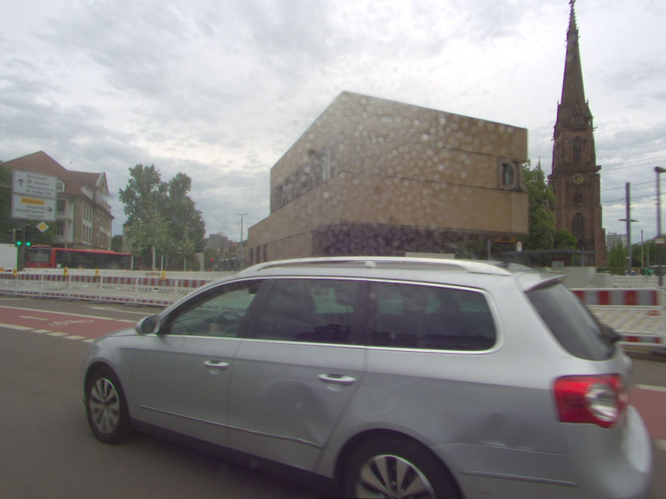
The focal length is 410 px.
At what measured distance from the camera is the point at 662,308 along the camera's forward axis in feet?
21.5

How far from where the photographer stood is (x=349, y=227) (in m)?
15.9

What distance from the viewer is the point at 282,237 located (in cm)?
2386

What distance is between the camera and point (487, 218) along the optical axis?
1717cm

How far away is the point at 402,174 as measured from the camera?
51.9ft

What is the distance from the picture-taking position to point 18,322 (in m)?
10.5

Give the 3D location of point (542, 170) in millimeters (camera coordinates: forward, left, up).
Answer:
(64358, -33892, 12365)

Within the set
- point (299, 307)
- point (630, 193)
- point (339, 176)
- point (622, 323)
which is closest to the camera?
point (299, 307)

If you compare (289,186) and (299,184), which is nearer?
(299,184)

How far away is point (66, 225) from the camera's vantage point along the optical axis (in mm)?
83331

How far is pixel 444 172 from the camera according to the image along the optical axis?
54.2 feet

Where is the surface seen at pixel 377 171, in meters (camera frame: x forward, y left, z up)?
(15.46, -1.69, 2.85)

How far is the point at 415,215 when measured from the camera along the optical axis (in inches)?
627

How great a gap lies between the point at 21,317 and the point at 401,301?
13.3 meters

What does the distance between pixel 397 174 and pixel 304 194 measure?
5.67 metres

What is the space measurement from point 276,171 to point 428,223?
41.4 ft

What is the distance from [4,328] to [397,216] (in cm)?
1193

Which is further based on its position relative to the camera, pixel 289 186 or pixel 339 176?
pixel 289 186

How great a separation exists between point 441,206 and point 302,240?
6.92m

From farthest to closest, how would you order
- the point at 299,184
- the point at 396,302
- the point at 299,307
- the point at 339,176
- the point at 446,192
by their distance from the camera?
the point at 299,184, the point at 446,192, the point at 339,176, the point at 299,307, the point at 396,302

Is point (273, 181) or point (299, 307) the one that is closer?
point (299, 307)

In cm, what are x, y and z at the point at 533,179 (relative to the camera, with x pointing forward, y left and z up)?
(6491, -3263, 1100)

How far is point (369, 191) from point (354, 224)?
1.37 metres
